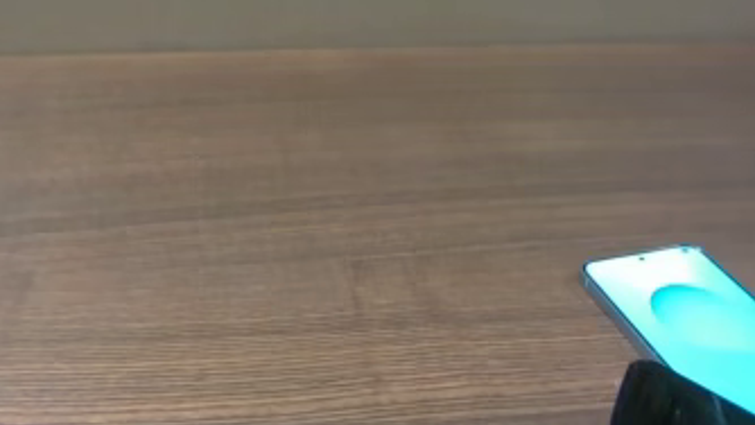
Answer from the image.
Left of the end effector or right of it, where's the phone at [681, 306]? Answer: Right
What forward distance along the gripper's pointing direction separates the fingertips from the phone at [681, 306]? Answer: 203 mm
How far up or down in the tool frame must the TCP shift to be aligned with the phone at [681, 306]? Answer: 151 mm down
